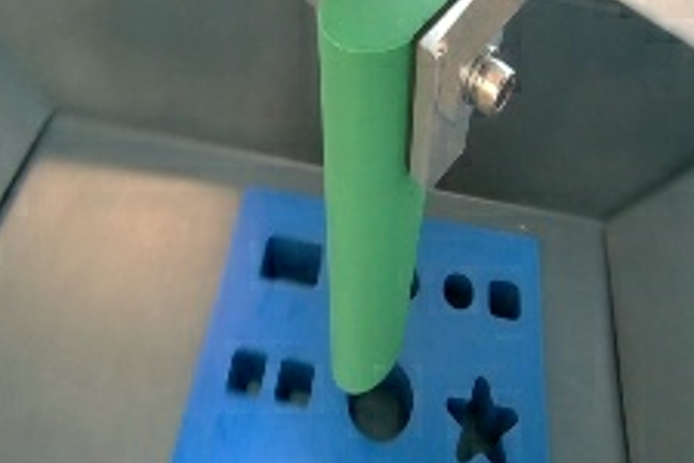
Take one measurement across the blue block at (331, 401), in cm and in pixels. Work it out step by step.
Real span ≈ 22.9 cm
Edge pixels: (189, 401), (544, 401)
Span in the image = 544 - 189 = 355 px
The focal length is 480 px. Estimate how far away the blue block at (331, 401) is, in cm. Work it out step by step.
Depth = focal length * real span / span in the image = 480 * 22.9 / 355 = 31.0 cm
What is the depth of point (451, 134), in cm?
12.3
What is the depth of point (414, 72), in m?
0.115
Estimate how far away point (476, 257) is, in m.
0.358
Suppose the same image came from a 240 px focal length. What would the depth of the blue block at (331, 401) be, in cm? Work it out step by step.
Depth = focal length * real span / span in the image = 240 * 22.9 / 355 = 15.5 cm
